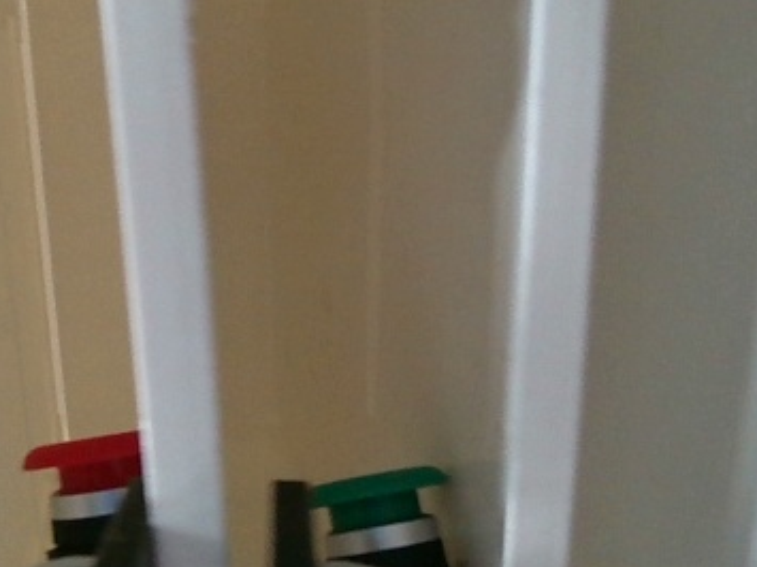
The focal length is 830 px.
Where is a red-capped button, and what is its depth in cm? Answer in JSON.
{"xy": [105, 461], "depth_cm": 19.1}
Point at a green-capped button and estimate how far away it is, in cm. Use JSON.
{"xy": [365, 501], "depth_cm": 19.8}
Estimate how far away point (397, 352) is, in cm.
23.4
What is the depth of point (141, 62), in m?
0.116
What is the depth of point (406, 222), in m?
0.214
